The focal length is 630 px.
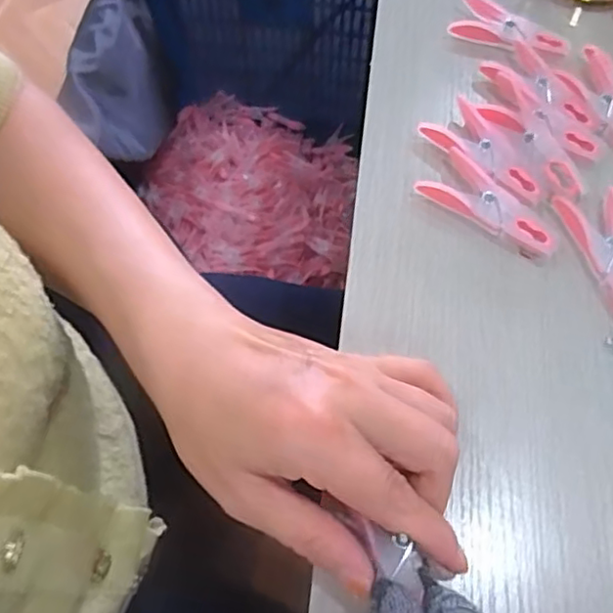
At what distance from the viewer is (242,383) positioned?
0.803ft

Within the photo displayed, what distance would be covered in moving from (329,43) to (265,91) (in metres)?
0.214

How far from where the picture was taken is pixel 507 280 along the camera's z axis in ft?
1.035

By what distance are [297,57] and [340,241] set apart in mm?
413

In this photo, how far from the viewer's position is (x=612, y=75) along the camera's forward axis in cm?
36.0

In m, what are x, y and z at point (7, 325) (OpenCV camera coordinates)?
(-0.112, 0.006, 0.252)

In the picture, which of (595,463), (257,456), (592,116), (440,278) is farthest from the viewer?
(592,116)

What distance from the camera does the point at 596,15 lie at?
40.7cm

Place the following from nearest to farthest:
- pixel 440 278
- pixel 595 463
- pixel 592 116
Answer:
1. pixel 595 463
2. pixel 440 278
3. pixel 592 116

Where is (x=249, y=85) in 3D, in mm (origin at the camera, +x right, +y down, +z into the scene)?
(-113, -456, 1267)

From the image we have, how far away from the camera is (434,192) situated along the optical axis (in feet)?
1.086

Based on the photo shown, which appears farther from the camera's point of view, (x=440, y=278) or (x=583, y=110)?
(x=583, y=110)

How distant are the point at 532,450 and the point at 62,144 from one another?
28.0 centimetres

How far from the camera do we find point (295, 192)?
1082 millimetres

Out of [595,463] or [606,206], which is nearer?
[595,463]

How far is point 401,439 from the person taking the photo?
0.239m

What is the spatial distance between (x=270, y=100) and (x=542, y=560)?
117.4 cm

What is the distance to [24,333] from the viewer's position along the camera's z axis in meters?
0.261

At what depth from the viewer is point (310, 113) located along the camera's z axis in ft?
4.229

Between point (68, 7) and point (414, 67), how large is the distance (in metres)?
1.437

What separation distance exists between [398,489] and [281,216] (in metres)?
0.816

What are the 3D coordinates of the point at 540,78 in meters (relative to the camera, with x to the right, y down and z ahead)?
(0.143, -0.139, 0.358)

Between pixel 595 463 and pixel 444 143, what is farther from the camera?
pixel 444 143
